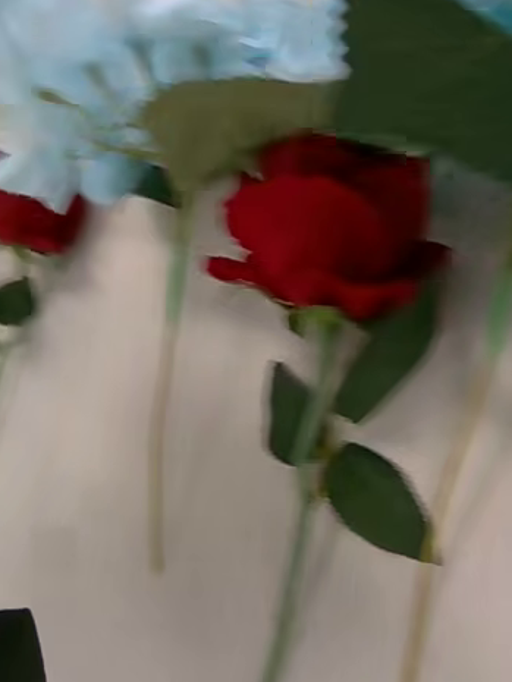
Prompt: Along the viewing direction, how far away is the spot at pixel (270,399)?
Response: 26.3 centimetres

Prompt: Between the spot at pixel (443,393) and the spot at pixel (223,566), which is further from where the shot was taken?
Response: the spot at pixel (223,566)

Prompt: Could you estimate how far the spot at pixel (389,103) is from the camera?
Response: 10.3 centimetres

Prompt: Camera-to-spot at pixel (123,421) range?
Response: 34.4 centimetres

